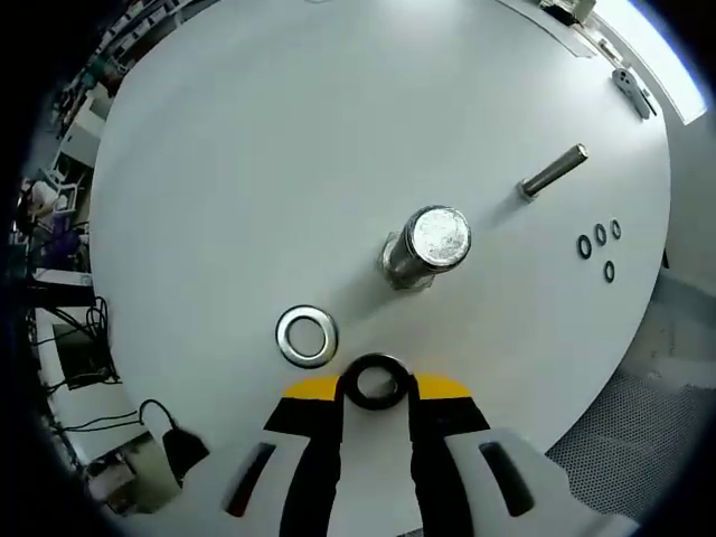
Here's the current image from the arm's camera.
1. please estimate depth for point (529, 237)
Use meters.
0.128
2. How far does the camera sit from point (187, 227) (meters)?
0.129
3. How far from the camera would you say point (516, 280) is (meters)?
0.126
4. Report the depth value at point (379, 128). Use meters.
0.134
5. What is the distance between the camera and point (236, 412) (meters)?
0.119
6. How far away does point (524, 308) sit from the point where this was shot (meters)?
0.124
